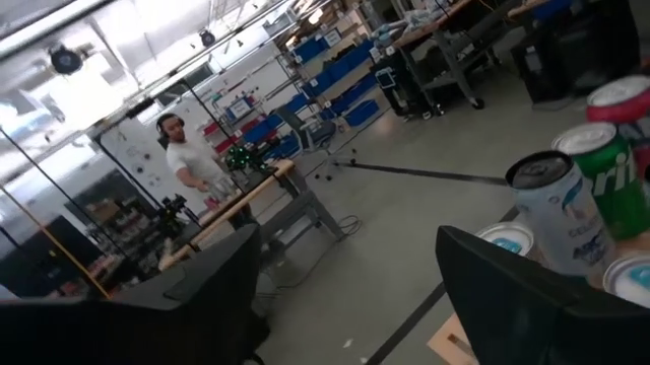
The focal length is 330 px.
How much distance lies between the spot at <263, 51> and the spot at <320, 250>, point to point (feet)? Digits only. -> 11.0
Given the spot at <320, 250> and the spot at <323, 88>, return the one farther from the camera. -> spot at <323, 88>
Tell me by how much the spot at <282, 153> is farther from the camera than the spot at <312, 343>. In feet, please. Digits only. -> 8.8
Along the viewing direction, how far away is the spot at <263, 51> (feet)? Digits only. -> 16.1
what is the distance from camera to the spot at <322, 159> minus the distance to the spot at <454, 128>
In feet, please. Digits only. -> 5.3
